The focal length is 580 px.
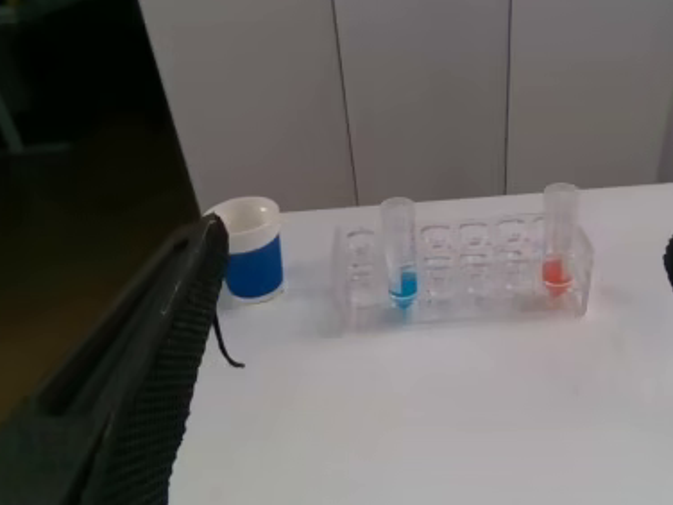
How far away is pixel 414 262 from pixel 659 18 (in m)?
0.860

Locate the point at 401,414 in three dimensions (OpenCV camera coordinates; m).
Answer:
(0.054, 0.130, 0.462)

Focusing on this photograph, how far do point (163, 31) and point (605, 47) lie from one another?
0.895 metres

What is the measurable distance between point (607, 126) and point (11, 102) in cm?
336.2

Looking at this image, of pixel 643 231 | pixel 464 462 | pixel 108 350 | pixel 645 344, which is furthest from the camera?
pixel 643 231

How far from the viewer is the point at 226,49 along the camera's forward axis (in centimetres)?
125.5

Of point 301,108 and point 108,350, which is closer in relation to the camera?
point 108,350

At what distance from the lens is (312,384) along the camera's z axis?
50.6cm

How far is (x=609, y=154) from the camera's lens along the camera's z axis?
122.0cm

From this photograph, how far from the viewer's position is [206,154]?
4.451 feet

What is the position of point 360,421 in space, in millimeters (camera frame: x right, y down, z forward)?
(21, 136, 463)

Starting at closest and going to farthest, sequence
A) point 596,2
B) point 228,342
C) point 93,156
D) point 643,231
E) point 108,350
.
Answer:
point 108,350 < point 228,342 < point 643,231 < point 596,2 < point 93,156

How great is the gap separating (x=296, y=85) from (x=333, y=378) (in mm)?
974

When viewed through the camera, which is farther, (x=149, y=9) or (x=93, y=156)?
(x=93, y=156)

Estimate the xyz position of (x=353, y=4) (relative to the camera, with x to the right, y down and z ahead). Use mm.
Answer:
(41, -544, 1276)

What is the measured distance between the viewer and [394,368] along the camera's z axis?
1.660 ft

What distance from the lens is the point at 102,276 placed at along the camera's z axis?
2.157 m

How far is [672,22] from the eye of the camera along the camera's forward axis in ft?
3.330

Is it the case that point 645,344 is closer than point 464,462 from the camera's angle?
No

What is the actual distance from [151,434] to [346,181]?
4.716 feet

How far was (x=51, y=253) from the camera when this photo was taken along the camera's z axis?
7.669ft

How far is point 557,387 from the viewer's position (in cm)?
46.1

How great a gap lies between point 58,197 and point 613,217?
2618 mm
